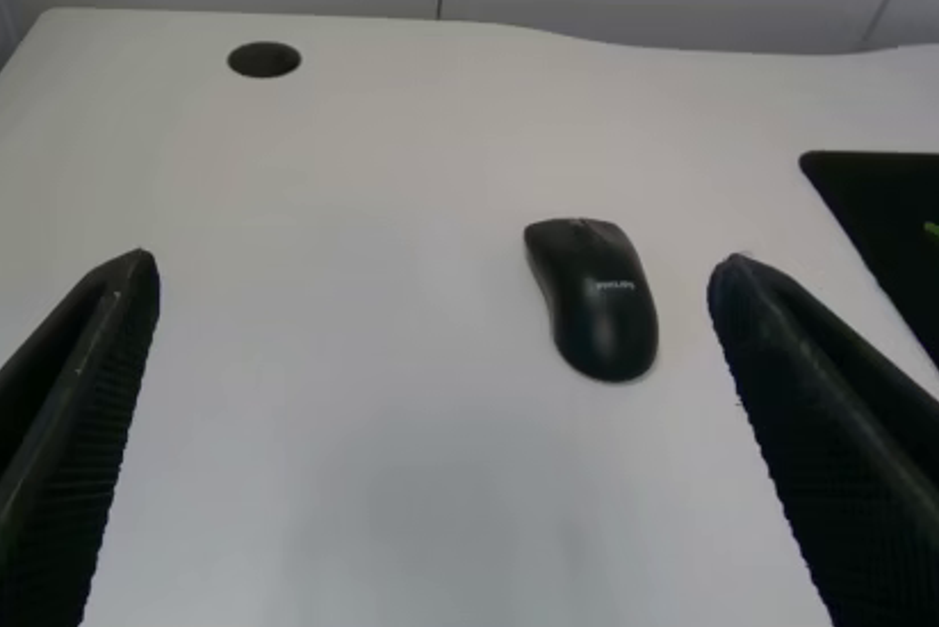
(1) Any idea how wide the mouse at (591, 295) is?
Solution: about 5.2 cm
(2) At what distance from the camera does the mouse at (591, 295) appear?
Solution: about 38.0 cm
